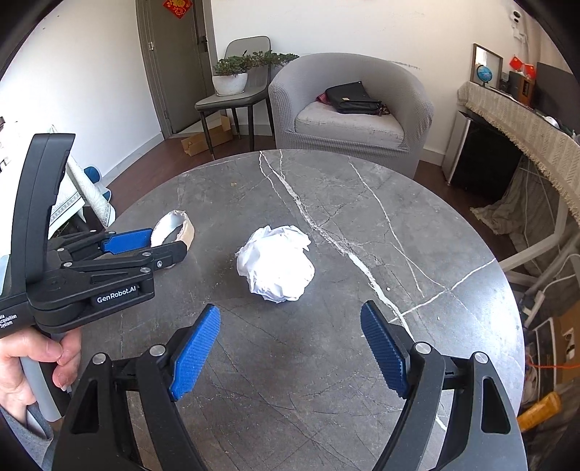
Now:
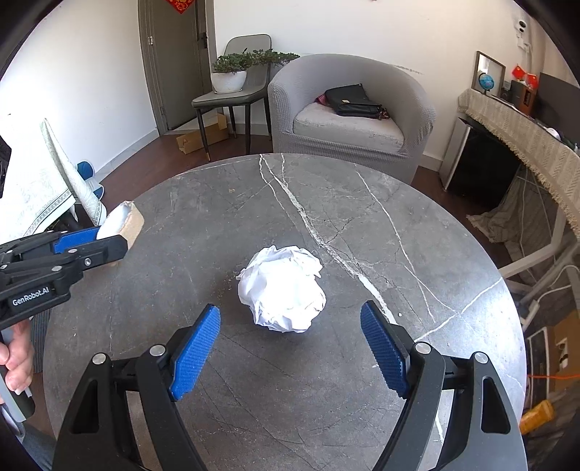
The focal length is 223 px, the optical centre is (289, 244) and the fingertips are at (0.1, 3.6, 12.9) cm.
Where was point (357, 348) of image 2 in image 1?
[346, 318]
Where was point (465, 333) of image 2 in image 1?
[455, 308]
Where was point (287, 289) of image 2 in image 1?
[278, 260]
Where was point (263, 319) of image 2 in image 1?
[257, 287]
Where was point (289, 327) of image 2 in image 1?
[280, 294]
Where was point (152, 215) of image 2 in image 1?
[161, 208]
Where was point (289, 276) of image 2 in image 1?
[280, 249]
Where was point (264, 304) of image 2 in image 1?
[258, 272]
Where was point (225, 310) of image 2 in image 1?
[226, 285]
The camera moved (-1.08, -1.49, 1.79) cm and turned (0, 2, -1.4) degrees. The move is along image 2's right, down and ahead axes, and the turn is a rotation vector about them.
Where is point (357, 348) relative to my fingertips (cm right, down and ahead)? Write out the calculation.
Match in image 1: (346, 318)
Lens distortion: too large to triangulate
Depth by eye ≈ 12.8 cm
Right of the camera ≈ 4.4 cm
Down from the camera ≈ 6.7 cm
From the fingertips = (right, down, depth) - fingertips = (4.4, 6.7, 12.8) - (0.1, 3.6, 12.9) = (4.3, 3.1, -0.1) cm
Would closing now pinch that exact spot? no
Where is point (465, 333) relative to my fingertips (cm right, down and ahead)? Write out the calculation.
Match in image 1: (455, 308)
Lens distortion: too large to triangulate
Depth by eye ≈ 12.5 cm
Right of the camera ≈ 14.0 cm
Down from the camera ≈ 7.1 cm
From the fingertips = (right, down, depth) - fingertips = (14.0, 7.1, 12.5) - (0.1, 3.6, 12.9) = (13.9, 3.5, -0.4) cm
Would closing now pinch that exact spot? no
